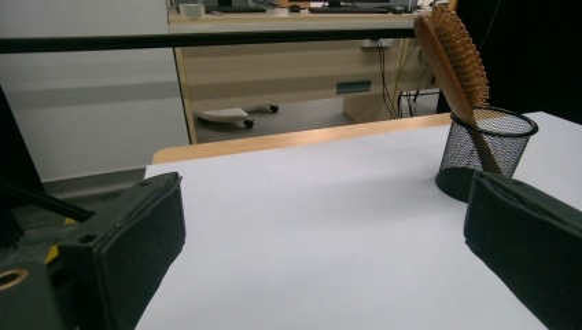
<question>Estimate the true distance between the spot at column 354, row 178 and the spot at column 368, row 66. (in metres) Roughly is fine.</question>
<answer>1.39 metres</answer>
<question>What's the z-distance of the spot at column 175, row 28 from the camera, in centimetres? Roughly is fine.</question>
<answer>123 centimetres</answer>
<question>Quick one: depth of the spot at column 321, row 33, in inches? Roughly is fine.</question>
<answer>45 inches</answer>
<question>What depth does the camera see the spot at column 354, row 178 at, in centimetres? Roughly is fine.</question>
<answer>42 centimetres</answer>
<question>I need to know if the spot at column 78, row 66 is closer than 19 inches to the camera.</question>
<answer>no</answer>
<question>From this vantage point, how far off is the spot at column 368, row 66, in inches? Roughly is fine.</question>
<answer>65 inches</answer>
